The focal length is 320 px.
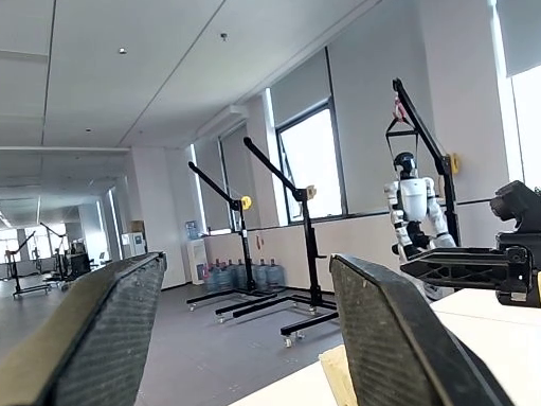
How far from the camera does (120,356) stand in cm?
6.7

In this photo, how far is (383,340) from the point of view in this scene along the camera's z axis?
6.6 cm

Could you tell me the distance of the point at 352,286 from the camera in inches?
3.21

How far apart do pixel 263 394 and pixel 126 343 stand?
1.567 feet

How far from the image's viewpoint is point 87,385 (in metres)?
0.062

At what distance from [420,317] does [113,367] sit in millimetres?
65

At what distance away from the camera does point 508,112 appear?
2.225 meters

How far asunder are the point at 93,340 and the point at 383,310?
59 mm

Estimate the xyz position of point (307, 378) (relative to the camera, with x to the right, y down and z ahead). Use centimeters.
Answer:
(6.1, 28.8, 50.5)

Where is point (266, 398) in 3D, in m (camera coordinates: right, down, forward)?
(-0.006, 0.293, 0.459)

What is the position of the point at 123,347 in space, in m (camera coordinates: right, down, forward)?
(-0.033, 0.033, 0.069)

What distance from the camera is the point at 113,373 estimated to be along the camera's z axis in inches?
2.58

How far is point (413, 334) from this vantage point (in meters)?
0.060

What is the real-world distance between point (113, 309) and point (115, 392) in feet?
0.067

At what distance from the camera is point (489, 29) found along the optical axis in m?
2.248

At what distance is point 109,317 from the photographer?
63mm
